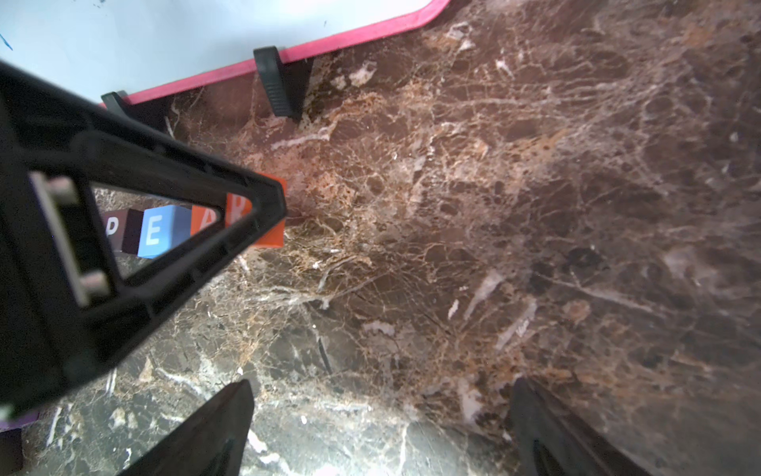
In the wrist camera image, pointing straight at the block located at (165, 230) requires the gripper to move up.
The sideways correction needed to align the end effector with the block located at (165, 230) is five inches left.
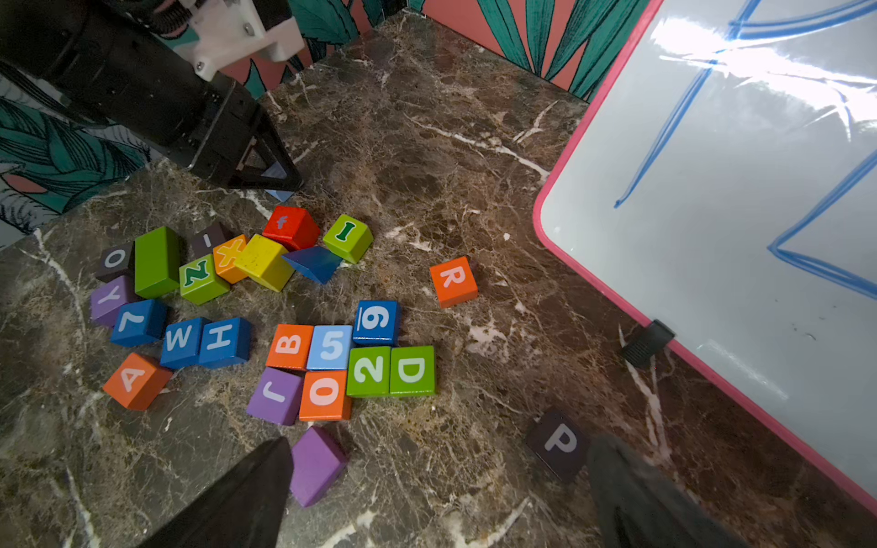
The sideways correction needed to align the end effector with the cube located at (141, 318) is nine inches left.
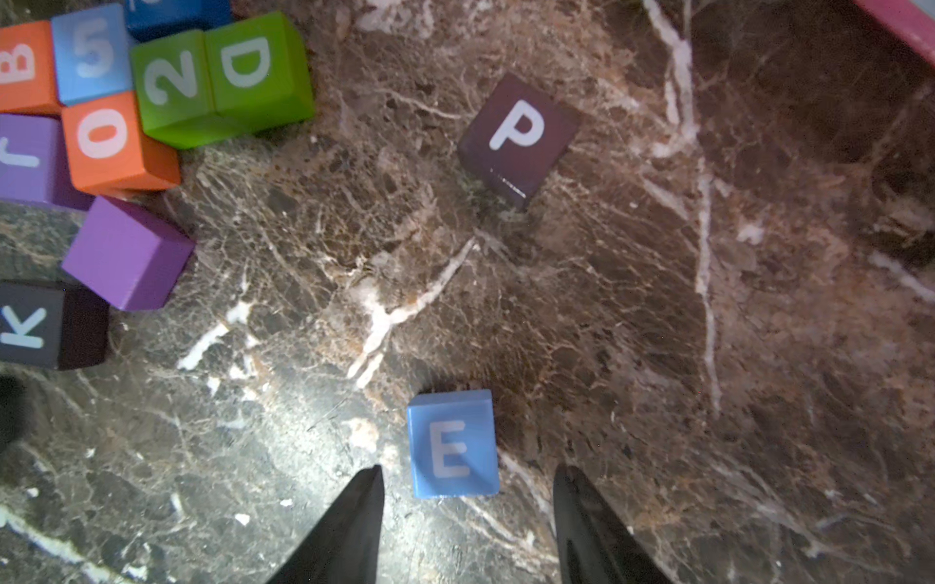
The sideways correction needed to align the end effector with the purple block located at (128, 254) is five inches left.
